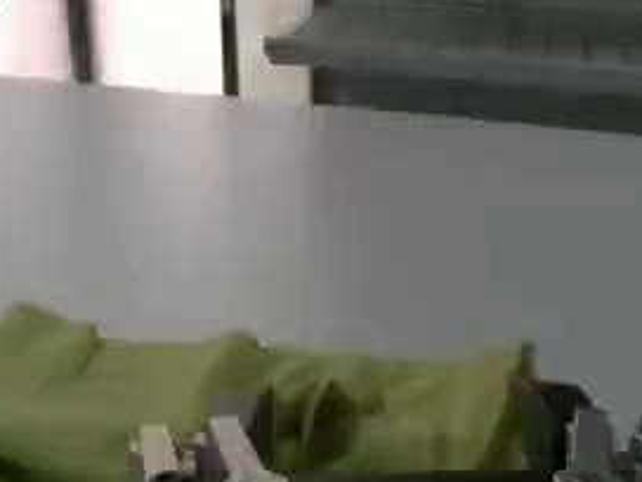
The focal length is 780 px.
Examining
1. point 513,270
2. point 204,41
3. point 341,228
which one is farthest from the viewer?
point 204,41

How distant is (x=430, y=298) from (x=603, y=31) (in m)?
1.05

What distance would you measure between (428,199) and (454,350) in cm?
16.1

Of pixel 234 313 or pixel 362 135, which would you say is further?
pixel 362 135

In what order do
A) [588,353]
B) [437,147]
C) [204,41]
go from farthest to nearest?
[204,41]
[437,147]
[588,353]

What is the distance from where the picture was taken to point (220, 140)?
0.55m

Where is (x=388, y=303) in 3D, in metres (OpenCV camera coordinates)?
(0.030, 0.028, 0.345)

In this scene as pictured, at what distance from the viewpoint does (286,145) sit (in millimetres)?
547

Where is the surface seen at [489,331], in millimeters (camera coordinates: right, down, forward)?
(71, 38, 324)

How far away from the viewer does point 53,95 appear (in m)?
0.65

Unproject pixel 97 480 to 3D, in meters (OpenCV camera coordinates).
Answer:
(-0.065, 0.070, 0.235)

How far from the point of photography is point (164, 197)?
0.46 m

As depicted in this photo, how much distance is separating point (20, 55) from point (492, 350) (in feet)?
6.67

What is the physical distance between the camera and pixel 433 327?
32.8 cm

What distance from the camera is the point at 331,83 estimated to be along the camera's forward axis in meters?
1.54

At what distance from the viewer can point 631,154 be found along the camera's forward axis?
53.2 cm

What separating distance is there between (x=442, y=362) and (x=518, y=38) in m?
0.99

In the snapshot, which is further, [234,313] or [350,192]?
[350,192]

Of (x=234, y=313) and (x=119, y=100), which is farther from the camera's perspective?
(x=119, y=100)

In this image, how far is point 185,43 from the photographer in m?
1.89

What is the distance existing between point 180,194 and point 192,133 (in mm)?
117

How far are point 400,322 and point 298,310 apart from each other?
0.146 feet

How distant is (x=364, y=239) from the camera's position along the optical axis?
1.329 feet
